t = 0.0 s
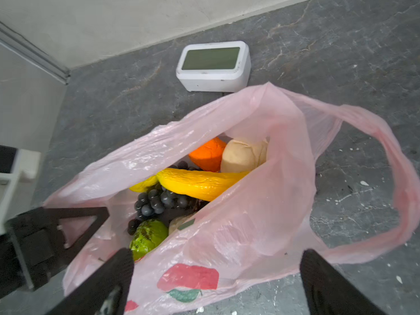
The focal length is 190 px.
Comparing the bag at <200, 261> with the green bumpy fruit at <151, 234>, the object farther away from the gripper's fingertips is the green bumpy fruit.
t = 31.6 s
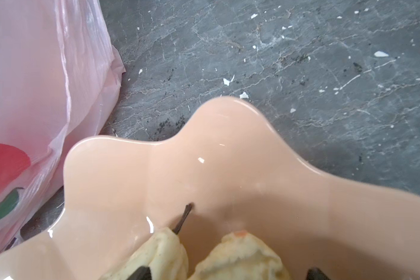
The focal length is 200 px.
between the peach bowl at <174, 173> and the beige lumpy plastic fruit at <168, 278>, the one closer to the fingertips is the beige lumpy plastic fruit.
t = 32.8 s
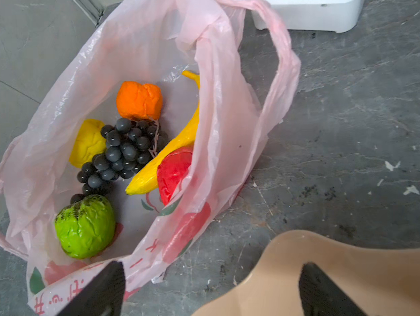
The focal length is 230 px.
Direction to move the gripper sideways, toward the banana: left.
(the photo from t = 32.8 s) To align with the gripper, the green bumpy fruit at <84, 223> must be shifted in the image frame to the right.
